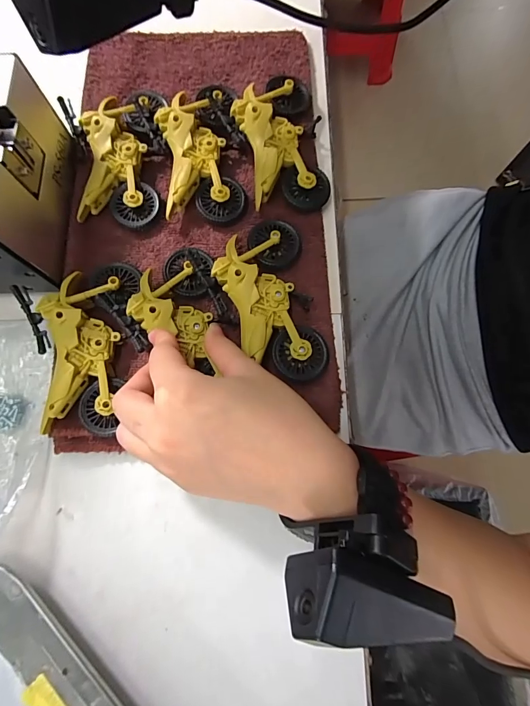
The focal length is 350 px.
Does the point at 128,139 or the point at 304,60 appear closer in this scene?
the point at 128,139

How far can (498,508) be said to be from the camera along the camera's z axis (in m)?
0.60

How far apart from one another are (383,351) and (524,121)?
1.13 m

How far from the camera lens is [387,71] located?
1167mm

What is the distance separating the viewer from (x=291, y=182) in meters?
0.27

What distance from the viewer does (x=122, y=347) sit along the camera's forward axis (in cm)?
24.7

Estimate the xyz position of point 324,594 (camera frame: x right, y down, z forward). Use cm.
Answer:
(2.2, 8.8, 12.6)

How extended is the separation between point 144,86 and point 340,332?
0.895 ft

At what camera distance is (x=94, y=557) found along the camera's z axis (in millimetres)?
217

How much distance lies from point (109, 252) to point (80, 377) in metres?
0.10

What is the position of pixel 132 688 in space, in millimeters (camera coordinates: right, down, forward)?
(-76, 191, 197)

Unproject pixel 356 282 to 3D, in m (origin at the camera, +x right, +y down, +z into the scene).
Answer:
(0.109, -0.085, 0.413)

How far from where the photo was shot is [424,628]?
139mm

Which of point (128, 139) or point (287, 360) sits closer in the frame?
point (287, 360)

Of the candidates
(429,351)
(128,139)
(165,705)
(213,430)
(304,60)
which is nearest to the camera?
(213,430)

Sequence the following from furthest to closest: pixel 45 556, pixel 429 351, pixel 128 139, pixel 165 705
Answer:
1. pixel 429 351
2. pixel 128 139
3. pixel 45 556
4. pixel 165 705

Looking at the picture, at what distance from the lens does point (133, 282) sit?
0.25 meters

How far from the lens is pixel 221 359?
0.21 m

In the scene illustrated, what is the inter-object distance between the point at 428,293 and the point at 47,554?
0.42 m

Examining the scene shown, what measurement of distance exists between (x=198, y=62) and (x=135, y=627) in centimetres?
43.1

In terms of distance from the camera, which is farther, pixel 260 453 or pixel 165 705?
pixel 165 705

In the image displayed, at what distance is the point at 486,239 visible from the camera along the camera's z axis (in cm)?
35.7

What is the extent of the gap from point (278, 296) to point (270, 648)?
22.3 cm
